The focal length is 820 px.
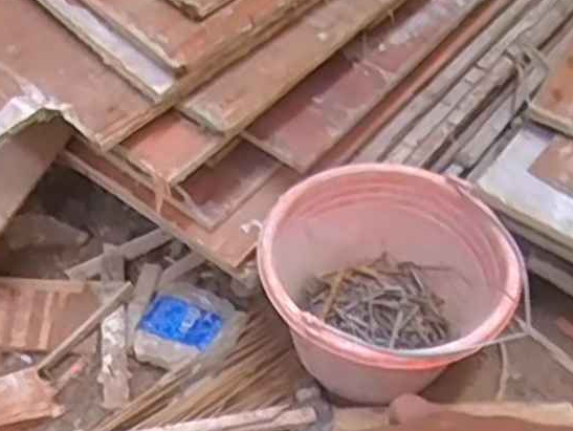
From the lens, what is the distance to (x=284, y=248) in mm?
927

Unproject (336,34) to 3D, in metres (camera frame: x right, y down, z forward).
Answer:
(0.053, -0.191, 0.875)

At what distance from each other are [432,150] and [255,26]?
33.9cm

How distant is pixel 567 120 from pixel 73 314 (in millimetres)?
615

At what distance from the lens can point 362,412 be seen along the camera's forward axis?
85.2cm

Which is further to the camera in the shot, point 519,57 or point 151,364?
point 519,57

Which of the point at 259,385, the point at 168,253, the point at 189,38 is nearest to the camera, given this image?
the point at 189,38

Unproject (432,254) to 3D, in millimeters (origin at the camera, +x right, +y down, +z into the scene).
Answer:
(166, 44, 940)

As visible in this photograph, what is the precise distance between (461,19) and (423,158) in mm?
173

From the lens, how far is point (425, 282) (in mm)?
947

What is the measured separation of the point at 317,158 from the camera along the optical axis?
0.86 metres

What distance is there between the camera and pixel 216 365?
0.92 meters

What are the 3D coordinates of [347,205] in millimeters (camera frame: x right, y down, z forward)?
(70, -12, 943)

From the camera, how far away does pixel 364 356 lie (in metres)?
0.74

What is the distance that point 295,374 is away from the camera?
35.33 inches

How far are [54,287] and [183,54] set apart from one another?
38.7 centimetres

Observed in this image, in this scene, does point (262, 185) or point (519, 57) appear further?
point (519, 57)

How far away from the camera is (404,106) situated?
1.00 meters

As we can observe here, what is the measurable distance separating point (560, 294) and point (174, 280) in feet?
1.51

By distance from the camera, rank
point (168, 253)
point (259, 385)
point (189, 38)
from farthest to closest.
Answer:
point (168, 253)
point (259, 385)
point (189, 38)

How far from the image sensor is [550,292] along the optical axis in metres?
0.97

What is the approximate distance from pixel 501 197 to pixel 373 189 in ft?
0.45

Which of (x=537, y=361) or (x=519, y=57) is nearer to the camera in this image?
(x=537, y=361)
